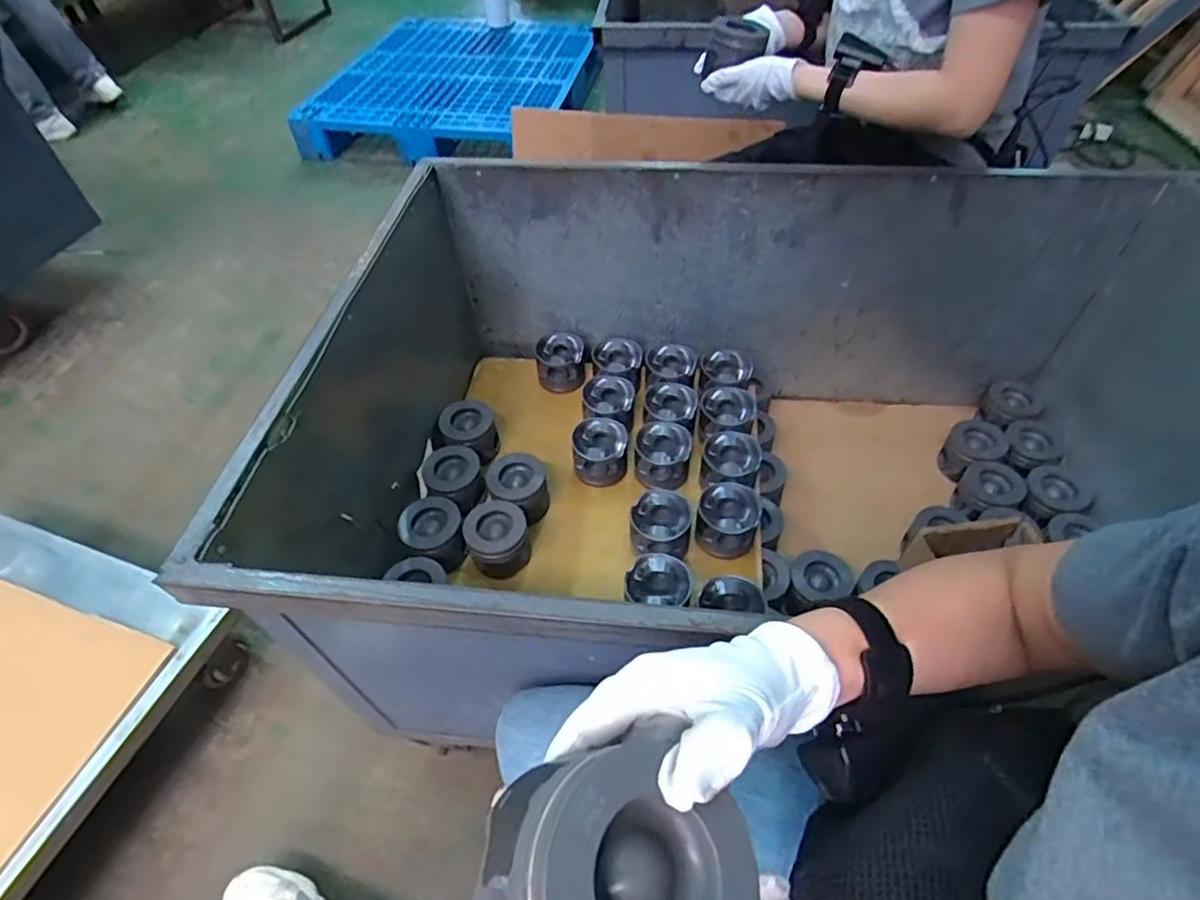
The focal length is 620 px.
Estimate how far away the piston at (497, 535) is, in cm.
91.1
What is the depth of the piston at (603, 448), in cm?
100.4
